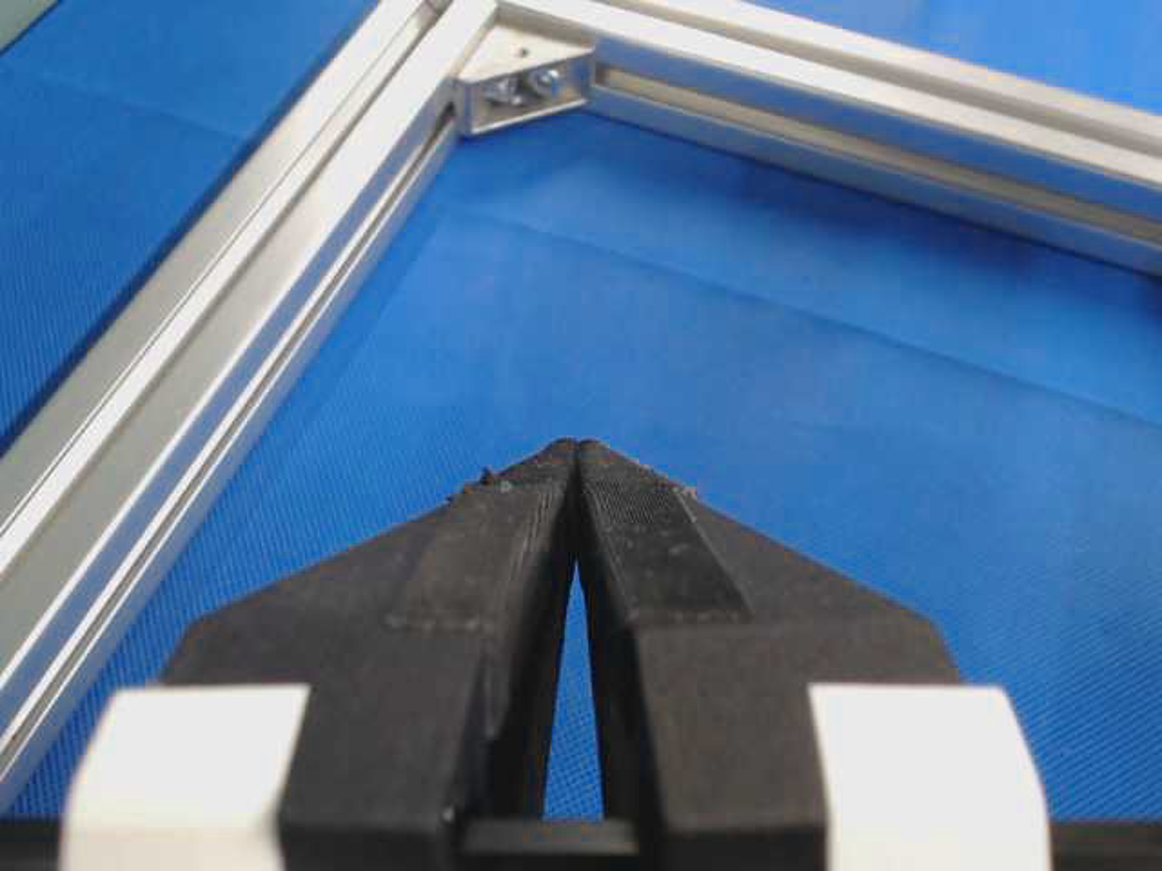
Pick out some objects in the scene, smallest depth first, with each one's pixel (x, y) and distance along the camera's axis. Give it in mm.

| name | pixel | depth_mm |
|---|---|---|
| silver aluminum frame | [102, 492] | 218 |
| metal corner bracket | [516, 75] | 308 |

